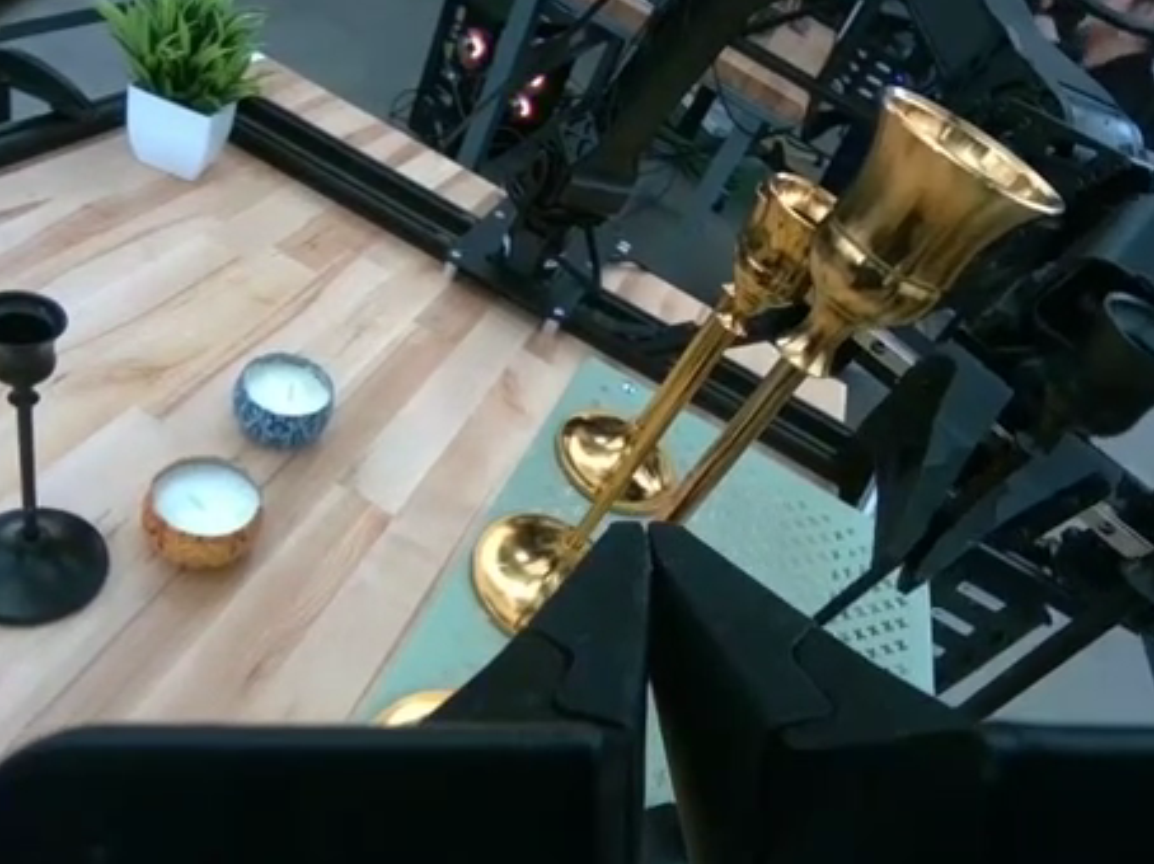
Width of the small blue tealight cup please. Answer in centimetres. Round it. 6
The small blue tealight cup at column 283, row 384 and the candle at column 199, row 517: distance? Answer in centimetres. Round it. 12
